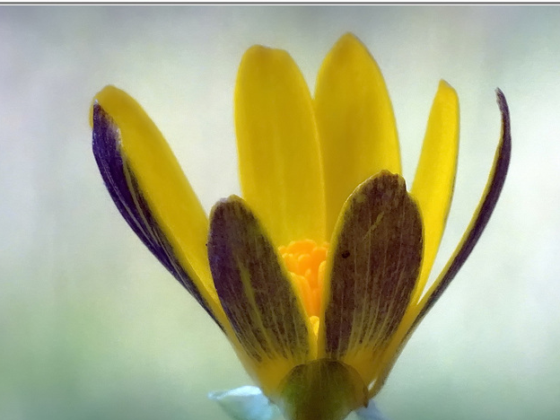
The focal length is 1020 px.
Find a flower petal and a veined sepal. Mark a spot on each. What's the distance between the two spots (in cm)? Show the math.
Flower petal: pixel (460, 249), depth: about 5.6 cm
Veined sepal: pixel (246, 405), depth: about 5.8 cm
Offset in the image plane: about 1.5 cm
Depth offset = 5.8 - 5.6 = 0.2 cm
Total distance = sqrt(offset in the image plane^2 + depth offset^2) = sqrt(1.5^2 + 0.2^2) = 1.5 cm
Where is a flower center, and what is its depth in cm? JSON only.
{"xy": [307, 273], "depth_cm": 6.0}
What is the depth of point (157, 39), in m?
0.075
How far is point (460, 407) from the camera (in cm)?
7.6
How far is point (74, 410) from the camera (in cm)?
7.3
